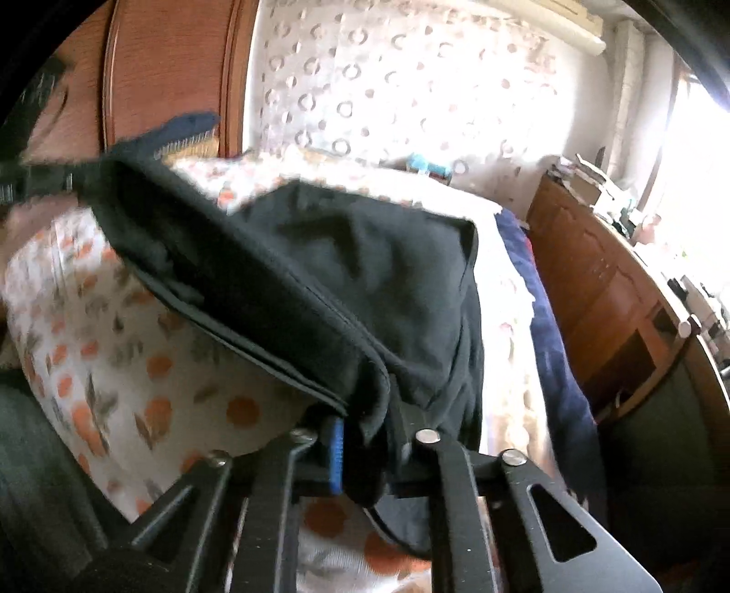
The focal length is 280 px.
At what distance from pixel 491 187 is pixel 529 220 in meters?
0.387

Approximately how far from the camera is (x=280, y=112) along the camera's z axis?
6.078ft

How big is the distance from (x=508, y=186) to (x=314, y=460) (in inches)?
92.76

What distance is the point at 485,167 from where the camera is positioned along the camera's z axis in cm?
186.0

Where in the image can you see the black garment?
[356,274]

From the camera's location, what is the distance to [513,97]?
1418 millimetres

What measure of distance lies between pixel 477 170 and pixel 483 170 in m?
0.046

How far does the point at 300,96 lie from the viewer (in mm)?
1745

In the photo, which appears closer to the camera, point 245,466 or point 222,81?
point 245,466

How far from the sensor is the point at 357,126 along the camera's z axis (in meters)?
1.868

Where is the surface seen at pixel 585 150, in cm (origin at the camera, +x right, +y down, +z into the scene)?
(165.8, -122.6, 148.2)

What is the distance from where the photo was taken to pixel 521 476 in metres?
0.063

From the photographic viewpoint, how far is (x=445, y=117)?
1692 mm

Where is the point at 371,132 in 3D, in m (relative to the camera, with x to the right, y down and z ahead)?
(0.028, -1.336, 1.889)

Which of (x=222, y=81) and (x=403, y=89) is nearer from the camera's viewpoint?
(x=222, y=81)

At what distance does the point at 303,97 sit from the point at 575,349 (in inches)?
95.80

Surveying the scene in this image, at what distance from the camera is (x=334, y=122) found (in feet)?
6.125

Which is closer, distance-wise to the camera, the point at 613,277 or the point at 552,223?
the point at 613,277
